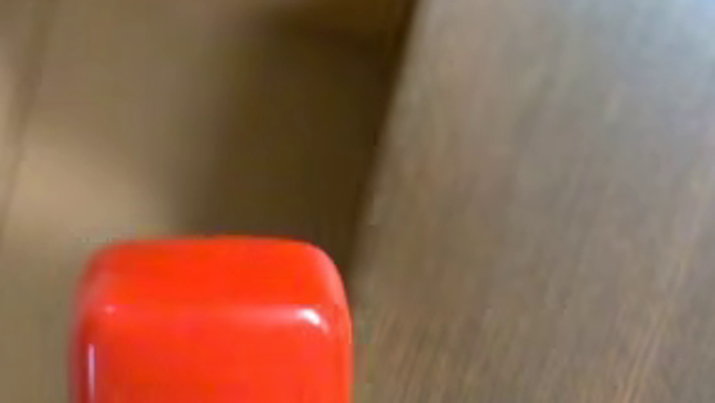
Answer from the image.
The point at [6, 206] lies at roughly 29 cm from the camera.
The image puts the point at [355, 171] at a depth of 30 cm.
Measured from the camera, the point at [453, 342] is 29 cm away.
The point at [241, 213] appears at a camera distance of 29 cm.
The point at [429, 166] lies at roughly 30 cm from the camera.
